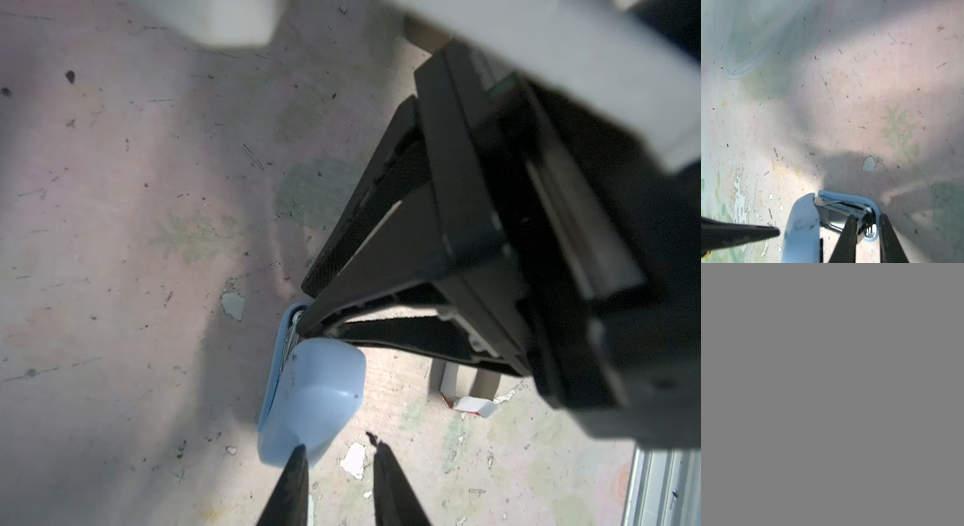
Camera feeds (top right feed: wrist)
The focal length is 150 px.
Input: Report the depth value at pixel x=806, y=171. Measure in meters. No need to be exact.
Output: ~0.15 m
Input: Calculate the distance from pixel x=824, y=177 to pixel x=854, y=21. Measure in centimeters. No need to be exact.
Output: ~12 cm
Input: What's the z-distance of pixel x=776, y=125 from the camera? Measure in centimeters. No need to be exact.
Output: ~19 cm
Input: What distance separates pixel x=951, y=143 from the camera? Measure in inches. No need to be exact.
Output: ~3 in
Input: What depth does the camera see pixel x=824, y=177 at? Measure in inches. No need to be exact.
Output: ~5 in
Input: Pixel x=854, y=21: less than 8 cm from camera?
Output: no
